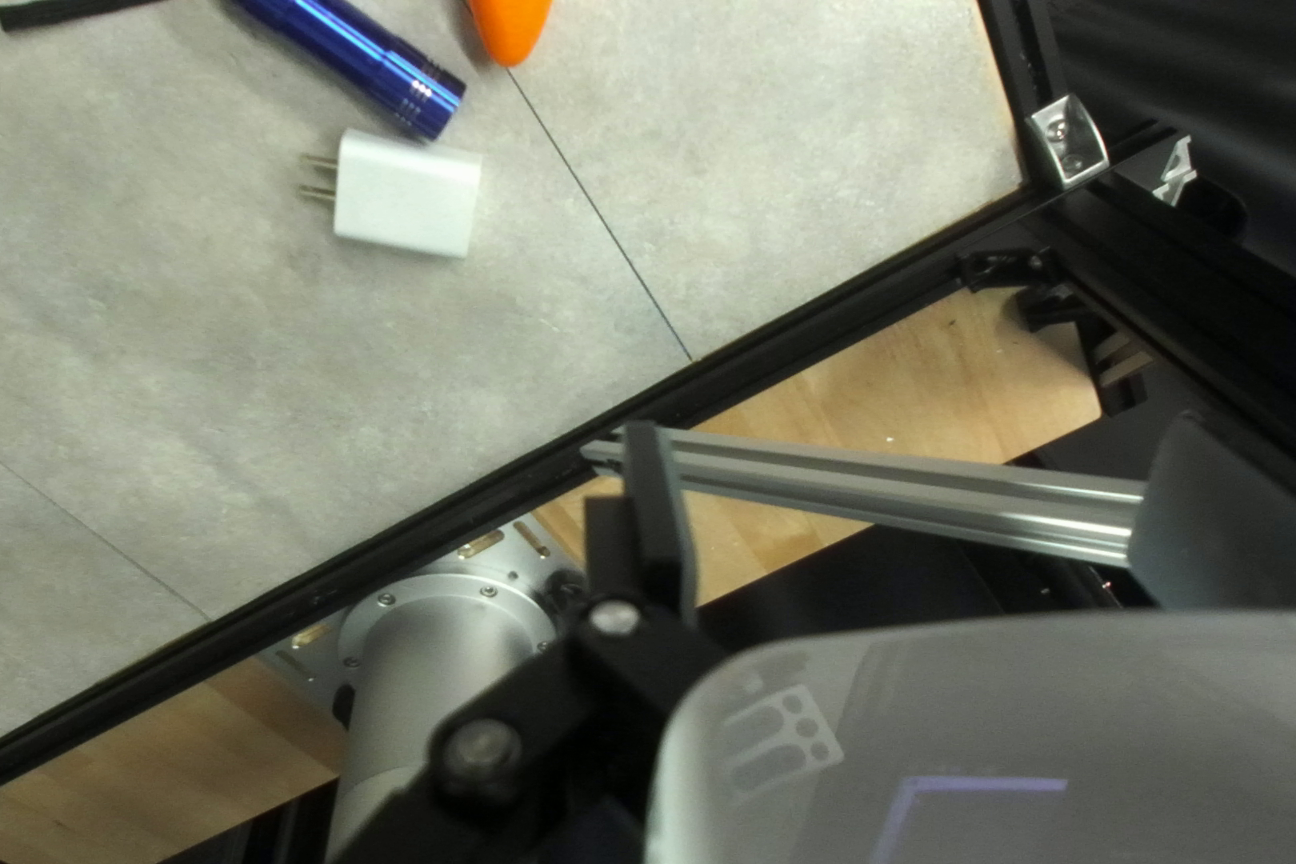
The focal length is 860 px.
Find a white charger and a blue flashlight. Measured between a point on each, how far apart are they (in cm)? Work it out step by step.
White charger: pixel (402, 196), depth ≈ 32.5 cm
Blue flashlight: pixel (358, 61), depth ≈ 30.3 cm
Offset across the image ≈ 4.3 cm
Depth offset = 32.5 - 30.3 = 2.2 cm
Total distance = √(offset across the image² + depth offset²) = √(4.3² + 2.2²) = 4.8 cm
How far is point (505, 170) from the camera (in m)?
0.348
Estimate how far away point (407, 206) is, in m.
0.327
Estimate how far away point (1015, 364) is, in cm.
42.1
